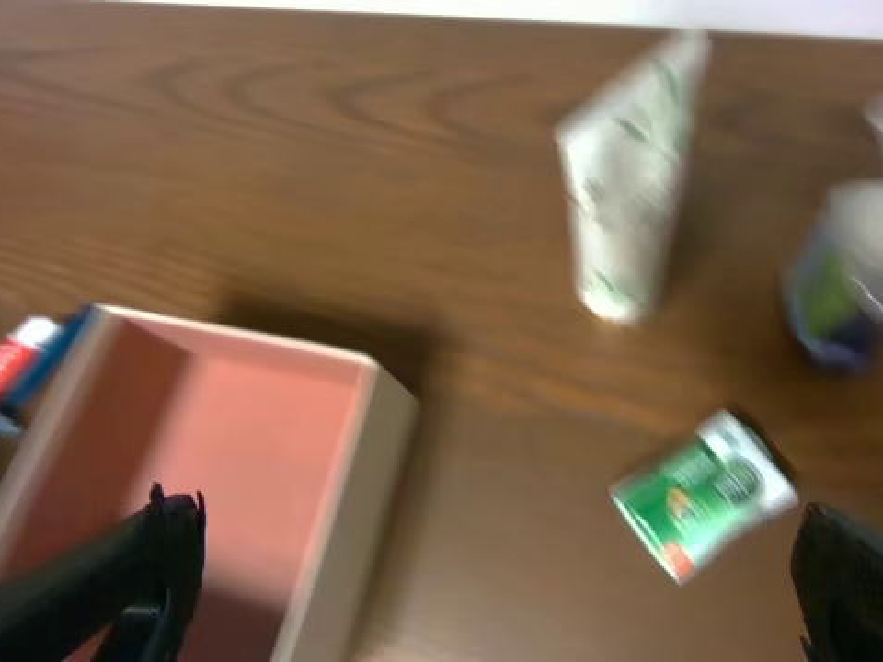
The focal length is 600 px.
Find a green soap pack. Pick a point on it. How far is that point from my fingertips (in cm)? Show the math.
Where the fingertips would meet: at (495, 547), depth ≈ 9.5 cm
Green soap pack: at (692, 502), depth ≈ 33.8 cm
Forward = object depth - fingertip depth = 33.8 - 9.5 = 24.3 cm
Right of the fingertips ≈ 11.1 cm
Down from the fingertips ≈ 6.4 cm
Straight-line distance = √(forward² + right² + down²) = √(24.3² + 11.1² + 6.4²) = 27.5 cm
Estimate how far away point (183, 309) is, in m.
0.476
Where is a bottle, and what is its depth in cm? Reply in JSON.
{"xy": [863, 282], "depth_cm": 29.8}
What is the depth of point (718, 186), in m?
0.446
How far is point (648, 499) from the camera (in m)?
0.345
